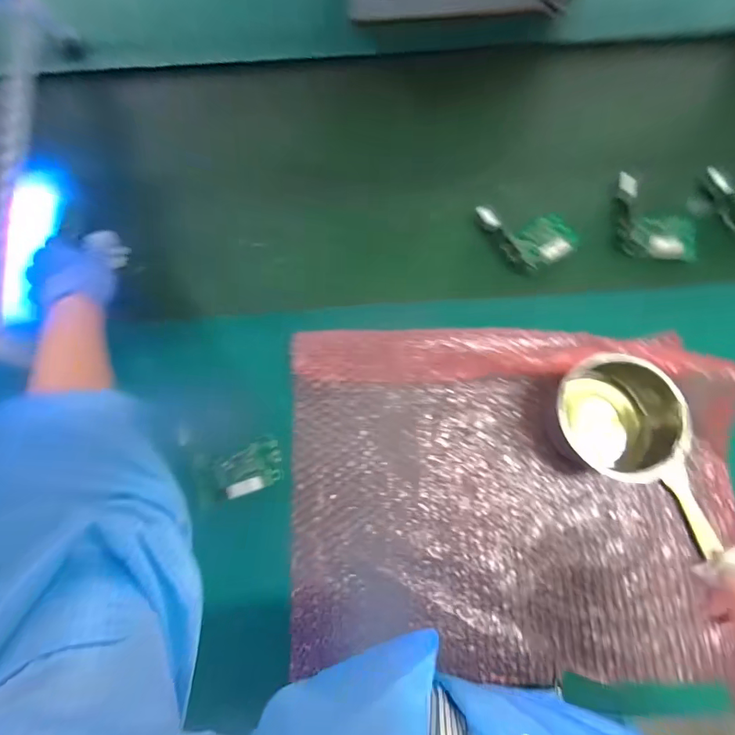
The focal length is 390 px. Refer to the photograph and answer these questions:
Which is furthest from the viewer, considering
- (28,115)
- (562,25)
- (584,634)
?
(562,25)

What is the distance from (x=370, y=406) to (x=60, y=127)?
23.78 inches

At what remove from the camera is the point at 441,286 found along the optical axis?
540 millimetres

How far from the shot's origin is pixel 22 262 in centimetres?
45.7

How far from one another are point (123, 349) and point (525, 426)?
46.1 cm

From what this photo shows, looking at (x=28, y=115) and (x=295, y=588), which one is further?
(x=28, y=115)

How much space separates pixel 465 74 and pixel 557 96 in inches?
7.44

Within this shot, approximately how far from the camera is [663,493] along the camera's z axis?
1.428 ft

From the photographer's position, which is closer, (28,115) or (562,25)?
(28,115)

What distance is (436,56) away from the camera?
2.219 feet

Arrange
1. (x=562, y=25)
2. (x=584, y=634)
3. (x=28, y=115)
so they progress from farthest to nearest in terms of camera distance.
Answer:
(x=562, y=25)
(x=28, y=115)
(x=584, y=634)

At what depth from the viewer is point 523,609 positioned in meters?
0.410

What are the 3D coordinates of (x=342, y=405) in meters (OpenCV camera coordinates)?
(-0.030, 0.045, 0.465)

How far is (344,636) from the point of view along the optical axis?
40.7cm

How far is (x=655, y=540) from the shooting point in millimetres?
425

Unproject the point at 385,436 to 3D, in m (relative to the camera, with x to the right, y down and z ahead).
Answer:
(0.021, 0.080, 0.458)

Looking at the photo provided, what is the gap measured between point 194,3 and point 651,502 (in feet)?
3.408

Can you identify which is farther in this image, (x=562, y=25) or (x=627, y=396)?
(x=562, y=25)

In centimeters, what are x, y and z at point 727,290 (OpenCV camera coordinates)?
(56.9, -12.2, 62.3)

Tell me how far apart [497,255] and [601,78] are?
1.626 ft

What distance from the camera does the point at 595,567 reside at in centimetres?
42.1

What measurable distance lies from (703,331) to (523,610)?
580 mm

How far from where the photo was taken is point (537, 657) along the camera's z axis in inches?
15.61
